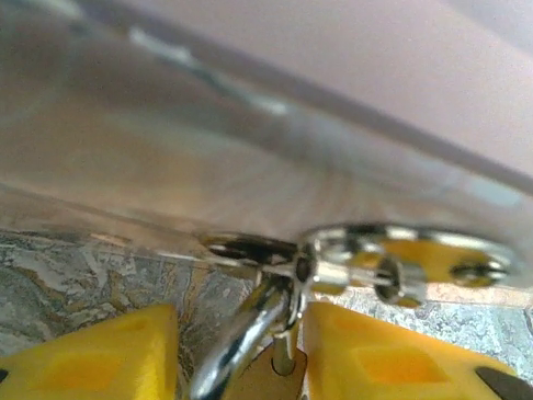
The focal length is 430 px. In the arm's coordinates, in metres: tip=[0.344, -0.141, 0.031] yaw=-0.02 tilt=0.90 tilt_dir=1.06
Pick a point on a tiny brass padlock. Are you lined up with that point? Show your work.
Tiny brass padlock: pixel (261, 398)
Where the gripper would land if lowered straight down: (237, 326)
Offset right in the picture ~ 0.009 m
Offset up in the picture ~ -0.016 m
Picture right, in the arm's axes = (cos(yaw), sin(yaw)) = (cos(-0.02), sin(-0.02)) = (1.000, -0.020)
Picture up, in the arm's axes = (-sin(yaw), cos(yaw)) = (0.020, 1.000)
Move = offset right * picture right + offset up * picture up = 0.009 * (1.000, -0.020) + (-0.016) * (0.020, 1.000) = (0.009, -0.016) m
Goal = tip + move = (0.344, -0.141) + (0.009, -0.016) = (0.353, -0.157) m
Length of the move = sqrt(0.009**2 + (-0.016)**2) = 0.018 m
Lined up (within 0.02 m)? 0.018 < 0.02, so yes
